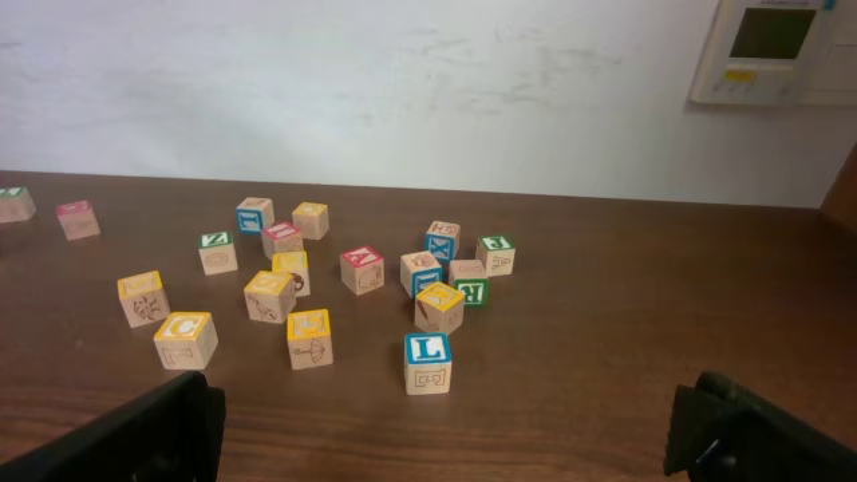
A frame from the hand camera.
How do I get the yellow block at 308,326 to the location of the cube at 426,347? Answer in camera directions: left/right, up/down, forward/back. right: 8.8 cm / down: 1.2 cm / back: 1.5 cm
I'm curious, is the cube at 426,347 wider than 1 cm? yes
